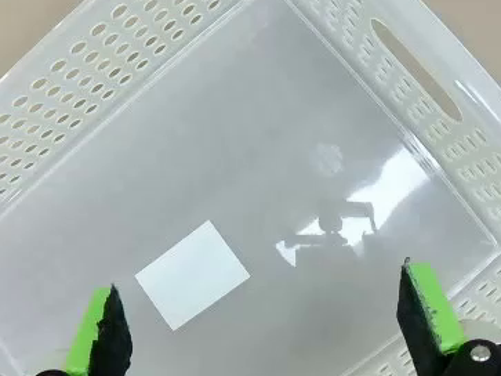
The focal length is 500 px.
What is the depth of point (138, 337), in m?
0.245
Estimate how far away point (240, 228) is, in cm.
24.3
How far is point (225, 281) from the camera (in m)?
0.241
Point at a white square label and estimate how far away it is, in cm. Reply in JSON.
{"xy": [191, 274], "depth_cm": 24.5}
